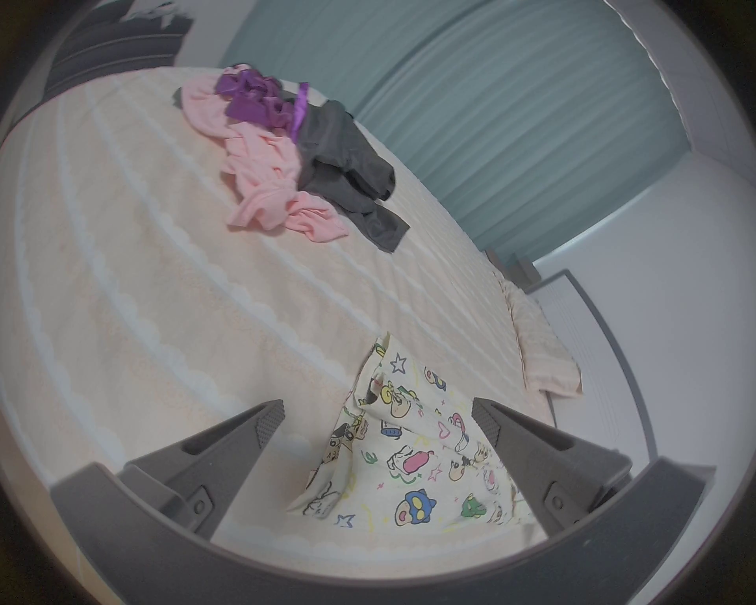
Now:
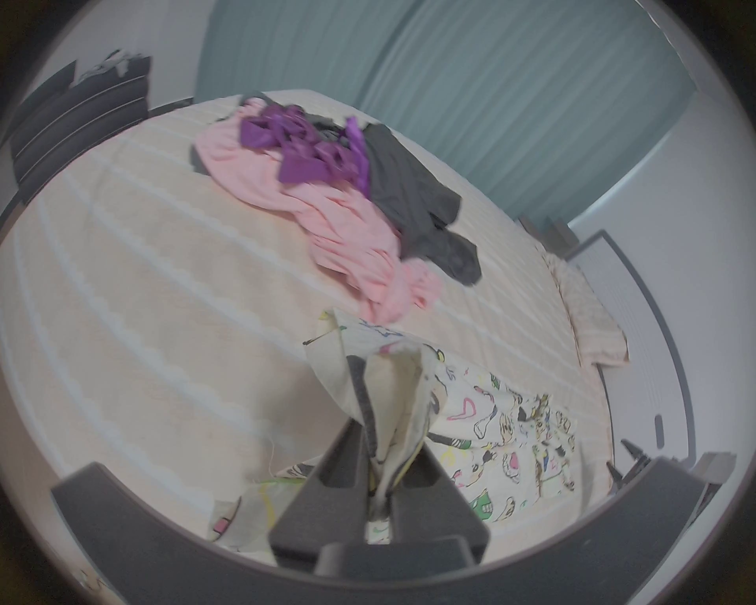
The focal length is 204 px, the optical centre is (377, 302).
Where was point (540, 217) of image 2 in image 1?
[506, 252]
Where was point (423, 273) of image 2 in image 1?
[322, 209]
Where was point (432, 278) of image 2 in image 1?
[335, 221]
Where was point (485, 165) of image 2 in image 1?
[460, 192]
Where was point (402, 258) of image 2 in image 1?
[302, 187]
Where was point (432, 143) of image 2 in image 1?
[413, 162]
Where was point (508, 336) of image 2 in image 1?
[424, 314]
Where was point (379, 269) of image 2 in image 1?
[264, 176]
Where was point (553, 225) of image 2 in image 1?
[518, 262]
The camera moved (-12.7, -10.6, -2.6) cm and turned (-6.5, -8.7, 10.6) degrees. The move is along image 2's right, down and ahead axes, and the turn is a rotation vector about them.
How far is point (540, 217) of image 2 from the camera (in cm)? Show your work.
In image 1: (506, 252)
Lens distortion: too large to triangulate
Estimated depth: about 131.3 cm
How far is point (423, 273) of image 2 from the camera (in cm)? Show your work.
In image 1: (322, 209)
Lens distortion: too large to triangulate
Estimated depth: about 28.2 cm
